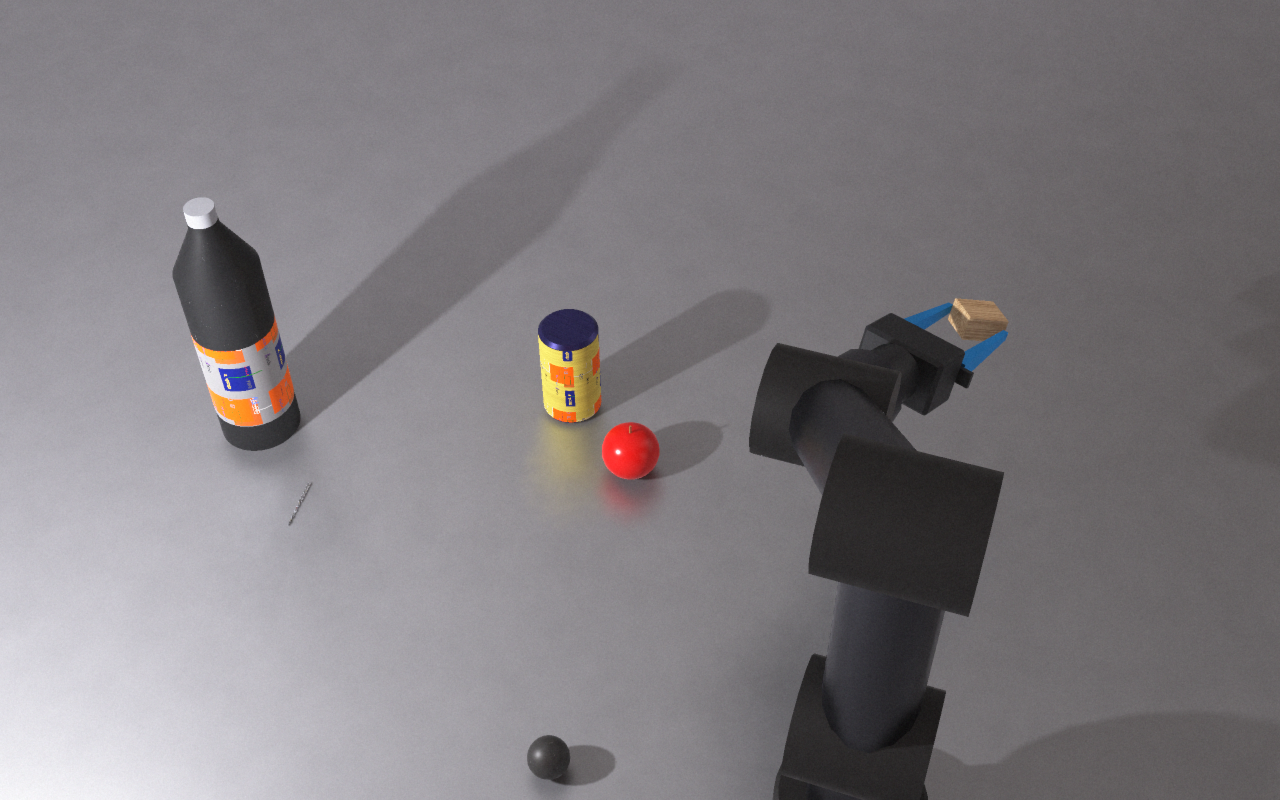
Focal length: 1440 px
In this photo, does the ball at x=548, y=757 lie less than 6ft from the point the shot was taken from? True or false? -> True
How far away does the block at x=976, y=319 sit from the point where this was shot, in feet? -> Approximately 4.9ft
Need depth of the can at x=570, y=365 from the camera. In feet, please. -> Approximately 5.1ft
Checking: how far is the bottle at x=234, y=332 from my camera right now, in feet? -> Approximately 4.9ft
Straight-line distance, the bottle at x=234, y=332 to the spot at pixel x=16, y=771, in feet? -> Approximately 1.5ft
